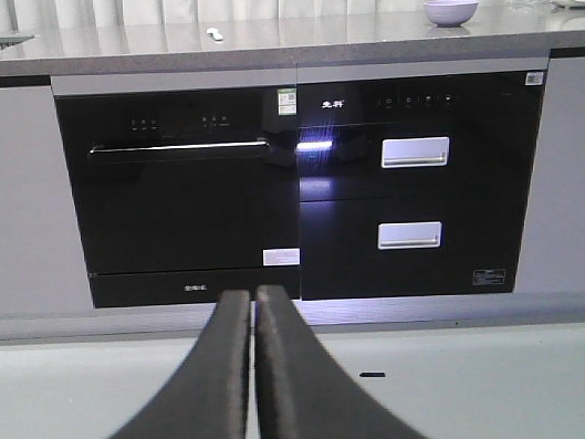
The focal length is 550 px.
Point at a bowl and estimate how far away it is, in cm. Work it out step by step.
Location: (446, 13)
Edge pixels: (426, 12), (473, 12)
Size in pixels = 473 − 426 = 47 px
Physical size ≈ 11.1 cm
Distance = focal length × physical size ÷ size in pixels = 550 × 11.1 ÷ 47 = 129.9 cm
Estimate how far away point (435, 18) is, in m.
1.38
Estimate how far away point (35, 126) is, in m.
1.33
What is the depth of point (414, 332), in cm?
156.4
